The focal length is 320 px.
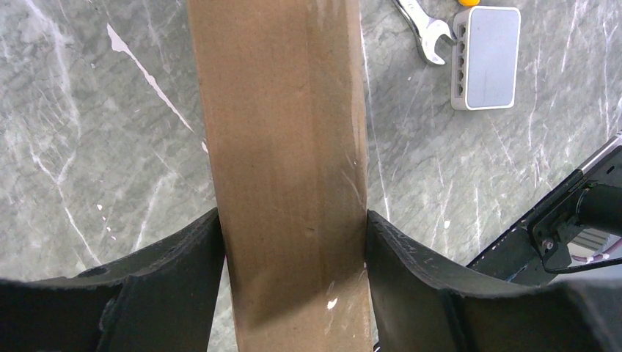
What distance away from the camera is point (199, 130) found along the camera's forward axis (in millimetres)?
280

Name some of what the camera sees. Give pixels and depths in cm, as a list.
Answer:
- express box (282, 110): 11.4 cm

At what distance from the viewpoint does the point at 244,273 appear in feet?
0.41

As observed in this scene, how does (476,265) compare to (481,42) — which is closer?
(481,42)

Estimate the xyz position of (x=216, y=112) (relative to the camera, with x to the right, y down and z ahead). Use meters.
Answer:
(-0.033, -0.023, 0.111)

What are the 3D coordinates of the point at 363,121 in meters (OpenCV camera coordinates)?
(0.021, -0.022, 0.125)

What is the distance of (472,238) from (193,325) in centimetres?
39.3

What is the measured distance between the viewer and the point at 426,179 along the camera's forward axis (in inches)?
14.39

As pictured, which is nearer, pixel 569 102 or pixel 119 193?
pixel 119 193

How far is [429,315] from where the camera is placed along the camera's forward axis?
0.224 ft

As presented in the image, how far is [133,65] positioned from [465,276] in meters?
0.28

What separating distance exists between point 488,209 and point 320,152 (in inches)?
14.44

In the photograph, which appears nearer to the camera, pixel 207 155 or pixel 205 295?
pixel 205 295

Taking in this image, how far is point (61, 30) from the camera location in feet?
0.78

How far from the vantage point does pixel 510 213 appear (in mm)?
418

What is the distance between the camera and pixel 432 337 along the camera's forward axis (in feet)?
0.22

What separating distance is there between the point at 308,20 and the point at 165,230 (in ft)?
0.80

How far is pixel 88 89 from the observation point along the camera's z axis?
24.9cm
